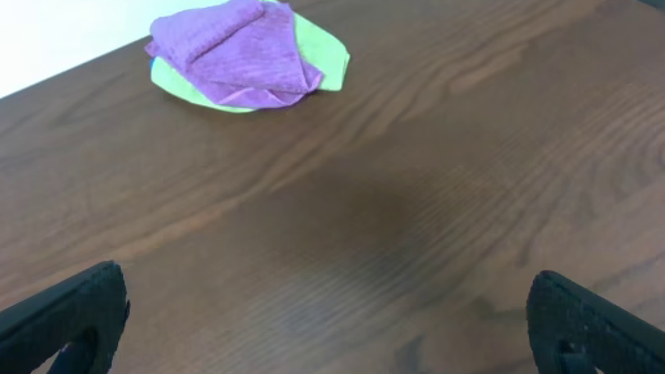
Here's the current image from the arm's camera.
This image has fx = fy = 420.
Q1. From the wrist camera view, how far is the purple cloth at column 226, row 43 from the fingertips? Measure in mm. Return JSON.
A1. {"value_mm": 405}

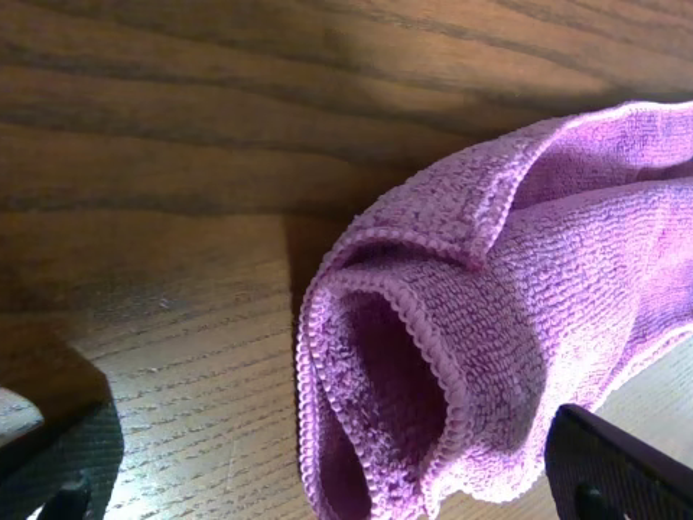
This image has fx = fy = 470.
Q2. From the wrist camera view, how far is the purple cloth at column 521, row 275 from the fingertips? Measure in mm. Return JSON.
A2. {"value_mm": 56}

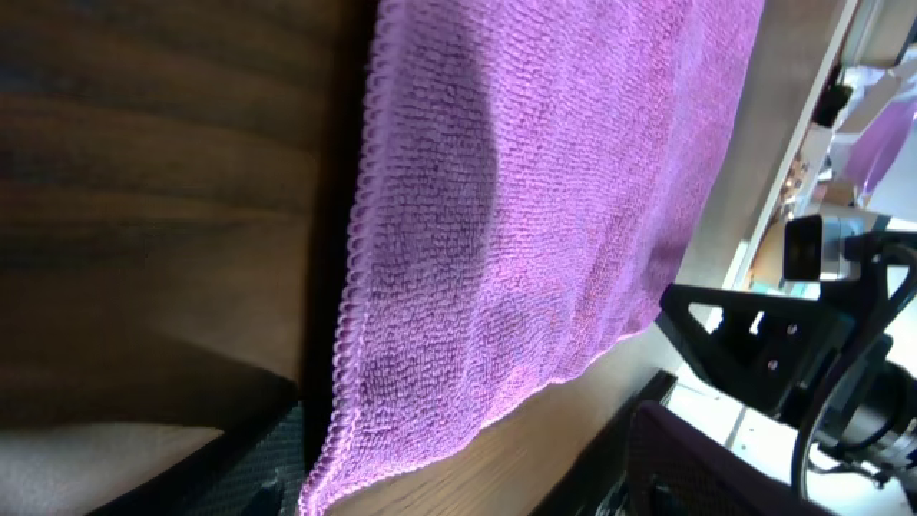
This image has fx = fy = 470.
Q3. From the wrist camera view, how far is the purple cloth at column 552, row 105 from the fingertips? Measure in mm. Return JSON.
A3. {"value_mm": 85}

